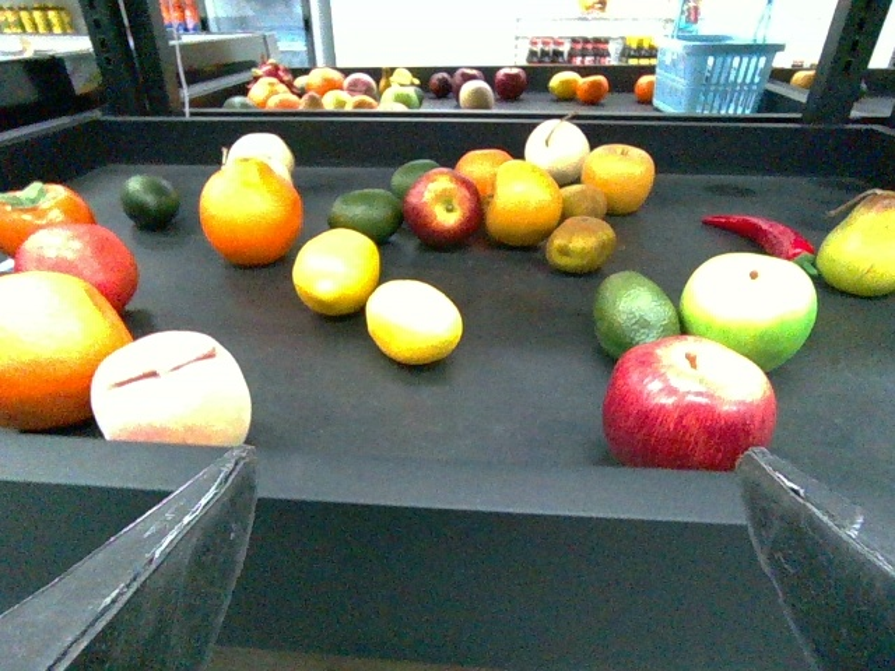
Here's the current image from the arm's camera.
For the rounder yellow fruit, the width is 7.1 centimeters.
In camera coordinates, the peach has a depth of 27.3 centimeters.
The red chilli sits 59.5 centimeters from the camera.
Measured across, the lemon comes to 7.0 centimeters.
